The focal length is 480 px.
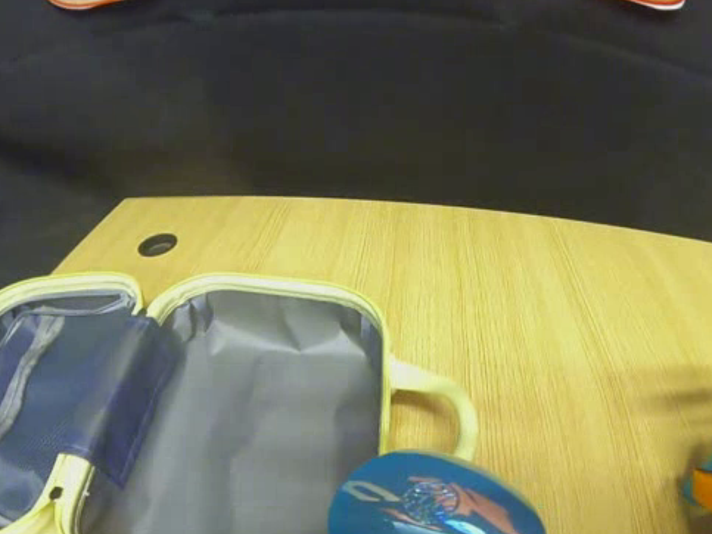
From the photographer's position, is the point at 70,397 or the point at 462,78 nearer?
the point at 70,397

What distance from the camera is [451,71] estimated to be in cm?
51.6

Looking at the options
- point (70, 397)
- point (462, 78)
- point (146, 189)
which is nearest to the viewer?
point (70, 397)

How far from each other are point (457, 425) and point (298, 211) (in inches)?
17.75

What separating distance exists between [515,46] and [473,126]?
139 millimetres

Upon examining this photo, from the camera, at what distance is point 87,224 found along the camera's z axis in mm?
747

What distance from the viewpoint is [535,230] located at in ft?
2.212

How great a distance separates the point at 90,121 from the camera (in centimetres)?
59.7

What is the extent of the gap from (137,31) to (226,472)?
22.72 inches

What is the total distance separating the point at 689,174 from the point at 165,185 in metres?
0.808

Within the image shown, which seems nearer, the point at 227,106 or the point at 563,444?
the point at 563,444

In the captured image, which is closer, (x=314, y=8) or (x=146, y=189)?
(x=314, y=8)

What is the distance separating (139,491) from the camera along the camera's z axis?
317 millimetres

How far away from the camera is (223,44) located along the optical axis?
51.1cm

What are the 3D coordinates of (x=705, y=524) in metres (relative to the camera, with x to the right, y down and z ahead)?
(0.304, 0.252, 0.271)

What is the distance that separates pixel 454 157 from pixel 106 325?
19.36 inches

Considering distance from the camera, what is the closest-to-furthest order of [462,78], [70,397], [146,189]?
[70,397] → [462,78] → [146,189]

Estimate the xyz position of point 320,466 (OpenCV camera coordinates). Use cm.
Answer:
(-3.4, 18.1, 35.1)

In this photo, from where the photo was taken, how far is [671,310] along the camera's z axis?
1.710 feet

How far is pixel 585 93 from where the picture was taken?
1.679 feet

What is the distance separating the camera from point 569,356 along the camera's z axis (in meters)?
0.458

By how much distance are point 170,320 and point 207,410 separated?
0.105 metres

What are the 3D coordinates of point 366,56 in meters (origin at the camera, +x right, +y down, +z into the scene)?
(0.001, -0.293, 0.528)
